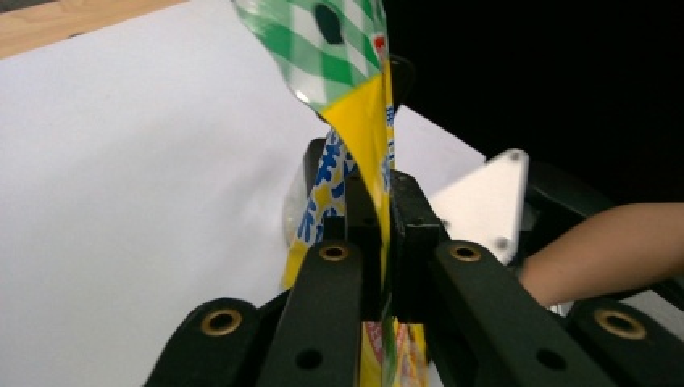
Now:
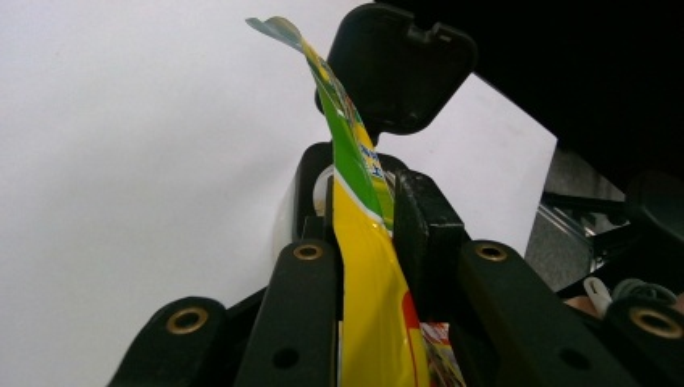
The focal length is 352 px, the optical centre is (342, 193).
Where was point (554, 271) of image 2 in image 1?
hidden
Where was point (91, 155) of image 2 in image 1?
[139, 164]
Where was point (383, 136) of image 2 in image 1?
hidden
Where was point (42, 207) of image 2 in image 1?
[107, 199]
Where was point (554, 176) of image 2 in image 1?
hidden
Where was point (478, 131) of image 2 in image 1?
[424, 151]
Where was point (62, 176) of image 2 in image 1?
[119, 178]
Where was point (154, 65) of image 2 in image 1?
[178, 105]
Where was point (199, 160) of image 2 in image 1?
[220, 169]
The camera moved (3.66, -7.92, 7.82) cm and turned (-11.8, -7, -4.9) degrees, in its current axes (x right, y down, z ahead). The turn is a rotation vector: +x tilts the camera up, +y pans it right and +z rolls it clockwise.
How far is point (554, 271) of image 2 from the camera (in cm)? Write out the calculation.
In image 1: hidden, so can't triangulate
Estimated depth ~ 124.0 cm
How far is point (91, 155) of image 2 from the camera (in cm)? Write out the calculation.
In image 1: (139, 164)
Lens distortion: small
Without the rotation = (139, 164) rotated by (11.8, 7, 4.9) degrees = (192, 77)
Disparity in x = 192 - 91 = 101 px
Pixels from centre = 192 - 342 = -150 px
Depth = (focal length * move right - pixels from centre * move ahead) / disparity = (352 * 3.66 - (-150) * 7.82) / 101 = (1288.32 - (-1173)) / 101 = 2461.32 / 101 = 24.4 cm
